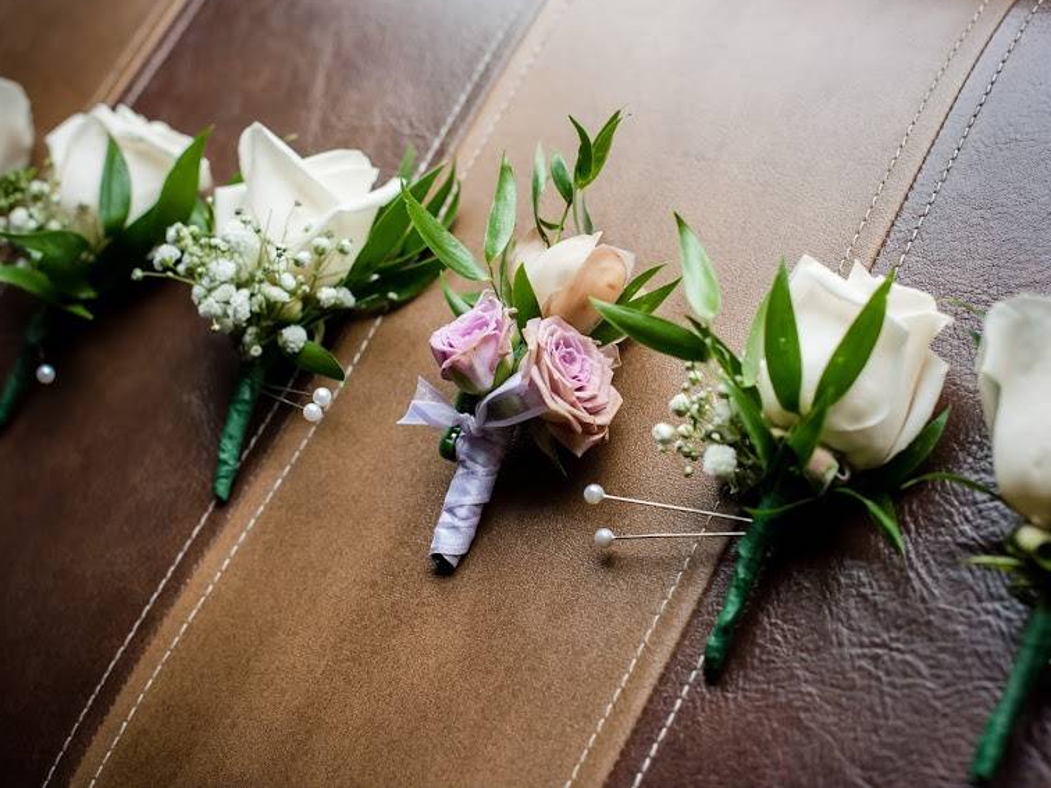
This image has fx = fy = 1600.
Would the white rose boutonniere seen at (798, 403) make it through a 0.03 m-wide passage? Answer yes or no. No
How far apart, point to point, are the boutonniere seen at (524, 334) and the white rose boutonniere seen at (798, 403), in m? 0.066 m or so.
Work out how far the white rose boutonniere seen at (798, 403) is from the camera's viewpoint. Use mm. Around 325 mm.
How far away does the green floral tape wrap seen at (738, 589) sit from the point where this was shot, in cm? Somewhere near 33.6 cm.
